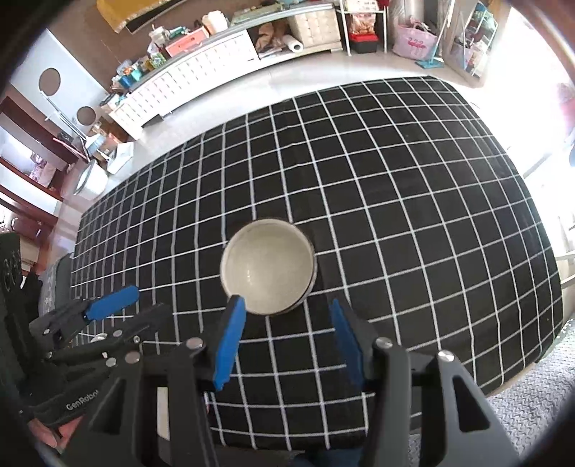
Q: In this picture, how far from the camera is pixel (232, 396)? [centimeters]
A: Somewhere near 24.0 cm.
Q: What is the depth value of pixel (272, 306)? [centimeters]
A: Looks like 21.4 cm.
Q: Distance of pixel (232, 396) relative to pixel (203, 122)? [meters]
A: roughly 1.361 m
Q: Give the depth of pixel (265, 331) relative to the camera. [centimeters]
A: Around 25.8 cm.
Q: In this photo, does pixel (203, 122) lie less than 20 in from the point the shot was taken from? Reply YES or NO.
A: NO.
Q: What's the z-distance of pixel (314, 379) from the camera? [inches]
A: Looks like 8.9 in.
